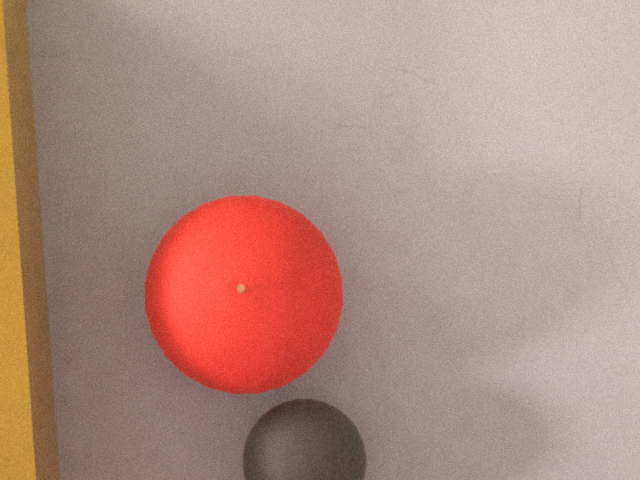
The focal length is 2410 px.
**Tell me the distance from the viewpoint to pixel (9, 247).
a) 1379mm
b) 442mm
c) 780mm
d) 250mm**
c

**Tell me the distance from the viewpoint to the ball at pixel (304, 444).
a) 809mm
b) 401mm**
a

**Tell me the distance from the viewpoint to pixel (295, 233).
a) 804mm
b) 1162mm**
a

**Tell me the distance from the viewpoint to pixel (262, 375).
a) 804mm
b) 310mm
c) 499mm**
a

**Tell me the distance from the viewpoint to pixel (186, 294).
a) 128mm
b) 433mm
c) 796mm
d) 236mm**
c

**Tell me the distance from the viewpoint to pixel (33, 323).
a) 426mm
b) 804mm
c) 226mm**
b

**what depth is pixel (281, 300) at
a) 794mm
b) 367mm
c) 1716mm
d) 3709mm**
a

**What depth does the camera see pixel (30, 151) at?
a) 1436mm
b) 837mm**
b

